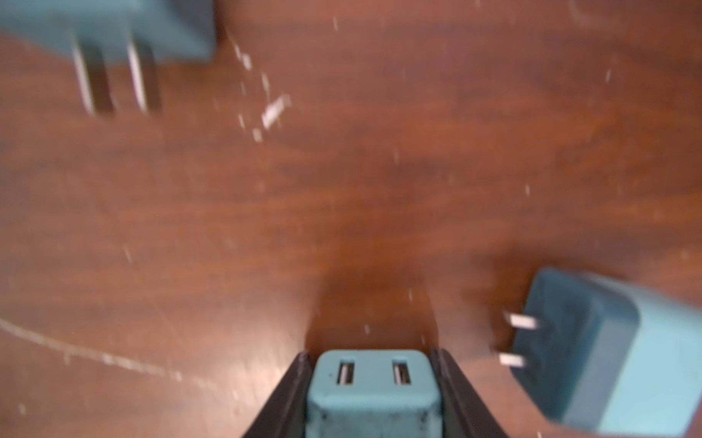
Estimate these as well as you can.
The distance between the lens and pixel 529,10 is 7.9 centimetres.
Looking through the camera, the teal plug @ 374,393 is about 6.8 centimetres away.
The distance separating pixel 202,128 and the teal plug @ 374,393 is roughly 8.9 centimetres.
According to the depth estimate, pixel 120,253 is 9.0 centimetres from the camera.
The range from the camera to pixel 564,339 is 7.8 centimetres.
